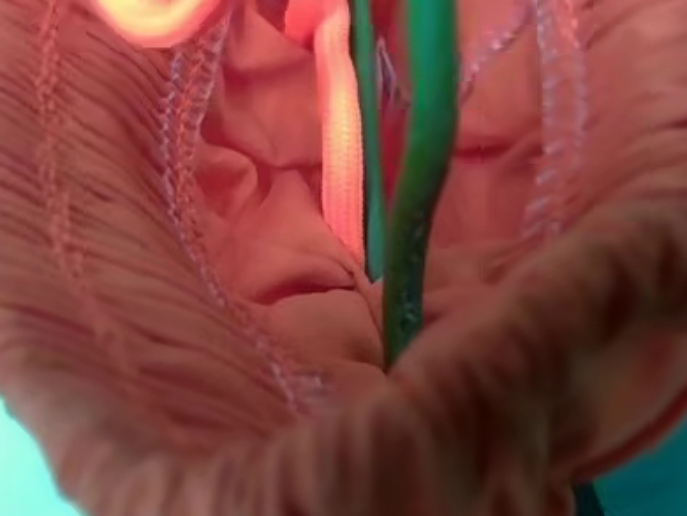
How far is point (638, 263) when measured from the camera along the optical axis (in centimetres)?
7.3

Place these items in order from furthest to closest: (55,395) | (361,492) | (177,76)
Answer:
1. (177,76)
2. (55,395)
3. (361,492)

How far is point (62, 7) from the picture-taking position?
10.4 cm

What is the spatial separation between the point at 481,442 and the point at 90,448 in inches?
1.59

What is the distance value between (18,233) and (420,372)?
0.196ft

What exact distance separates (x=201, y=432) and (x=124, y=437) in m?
0.015

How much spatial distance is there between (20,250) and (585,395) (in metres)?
0.073

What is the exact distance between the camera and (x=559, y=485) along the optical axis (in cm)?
6.7

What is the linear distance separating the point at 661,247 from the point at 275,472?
0.046 metres

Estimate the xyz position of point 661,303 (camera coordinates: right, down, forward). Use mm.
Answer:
(34, 5, 76)

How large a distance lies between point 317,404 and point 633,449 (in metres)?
0.038

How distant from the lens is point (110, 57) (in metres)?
0.107

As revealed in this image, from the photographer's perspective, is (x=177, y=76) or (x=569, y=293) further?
(x=177, y=76)

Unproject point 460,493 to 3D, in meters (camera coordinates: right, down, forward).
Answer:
(0.010, 0.021, 0.061)

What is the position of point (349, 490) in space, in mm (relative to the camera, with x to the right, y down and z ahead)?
(0, 20, 58)

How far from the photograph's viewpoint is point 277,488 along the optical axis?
0.198 ft

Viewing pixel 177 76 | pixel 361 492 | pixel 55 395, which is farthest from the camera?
pixel 177 76

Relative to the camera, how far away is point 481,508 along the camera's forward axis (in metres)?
0.062

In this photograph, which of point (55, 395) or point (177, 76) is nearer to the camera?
point (55, 395)

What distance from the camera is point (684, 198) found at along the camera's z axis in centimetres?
8.8

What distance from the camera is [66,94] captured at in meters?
0.102

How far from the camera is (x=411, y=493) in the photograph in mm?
60

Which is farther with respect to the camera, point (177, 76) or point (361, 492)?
point (177, 76)
